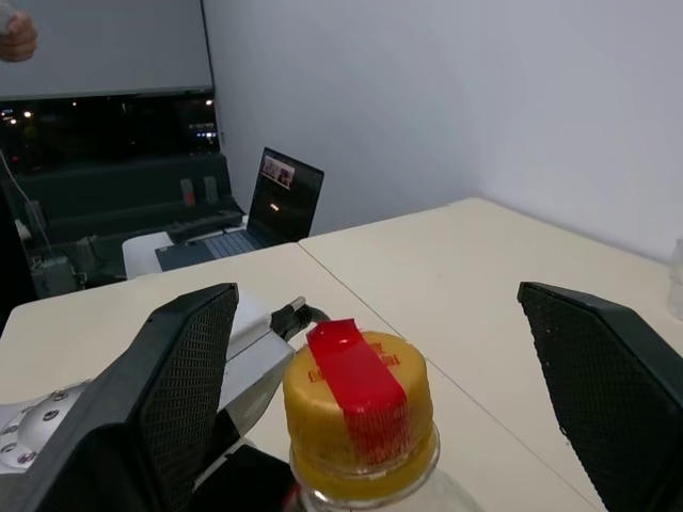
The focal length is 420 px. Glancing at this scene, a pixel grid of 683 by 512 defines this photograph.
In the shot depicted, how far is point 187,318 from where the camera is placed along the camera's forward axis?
0.244 ft

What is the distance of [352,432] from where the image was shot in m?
0.092

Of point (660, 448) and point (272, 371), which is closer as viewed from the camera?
point (660, 448)

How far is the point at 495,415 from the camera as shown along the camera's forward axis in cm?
34.2

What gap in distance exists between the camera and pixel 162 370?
6.3 centimetres

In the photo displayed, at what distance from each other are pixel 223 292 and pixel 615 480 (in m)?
0.082

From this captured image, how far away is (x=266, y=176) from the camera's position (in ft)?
3.328

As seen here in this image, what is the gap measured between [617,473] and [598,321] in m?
0.025

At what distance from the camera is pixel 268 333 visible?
143 millimetres

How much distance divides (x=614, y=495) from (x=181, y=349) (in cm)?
7.7

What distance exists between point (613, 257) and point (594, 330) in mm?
602

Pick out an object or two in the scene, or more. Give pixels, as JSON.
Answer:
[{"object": "laptop", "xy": [280, 197]}]

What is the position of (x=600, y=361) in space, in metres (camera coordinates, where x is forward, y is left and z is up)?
(0.071, -0.045, -0.017)

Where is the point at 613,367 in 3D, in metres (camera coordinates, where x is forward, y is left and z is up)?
(0.068, -0.045, -0.018)

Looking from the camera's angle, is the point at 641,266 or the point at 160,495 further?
the point at 641,266

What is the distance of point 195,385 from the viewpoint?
0.076 metres

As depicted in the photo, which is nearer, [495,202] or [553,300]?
[553,300]

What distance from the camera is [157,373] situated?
0.063 metres
